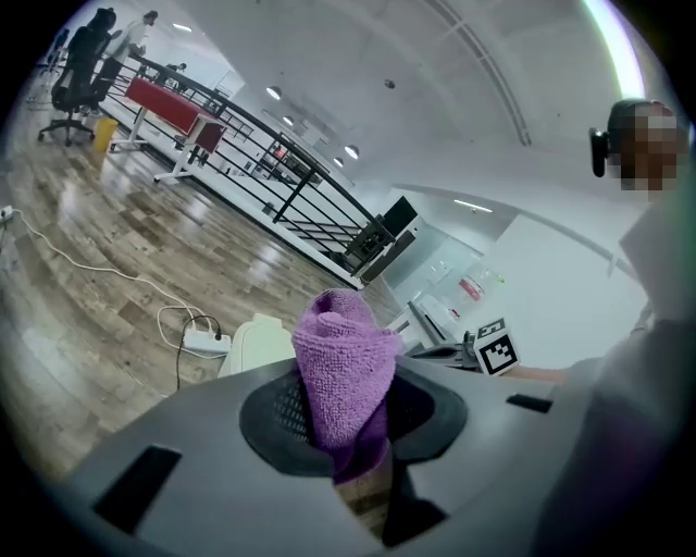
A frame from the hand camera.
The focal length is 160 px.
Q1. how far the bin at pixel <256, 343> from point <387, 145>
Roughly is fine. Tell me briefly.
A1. Roughly 4.9 m in a straight line.

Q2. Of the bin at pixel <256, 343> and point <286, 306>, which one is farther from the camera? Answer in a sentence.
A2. Point <286, 306>, it's more distant.

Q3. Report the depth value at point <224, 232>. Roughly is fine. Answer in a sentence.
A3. I'd say 1.3 m.

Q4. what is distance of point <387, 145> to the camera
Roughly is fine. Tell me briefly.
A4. 3.6 m, roughly.

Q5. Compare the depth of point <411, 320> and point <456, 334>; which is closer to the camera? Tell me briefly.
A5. point <411, 320>

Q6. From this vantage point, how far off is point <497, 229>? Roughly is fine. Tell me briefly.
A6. 2.7 m from the camera.

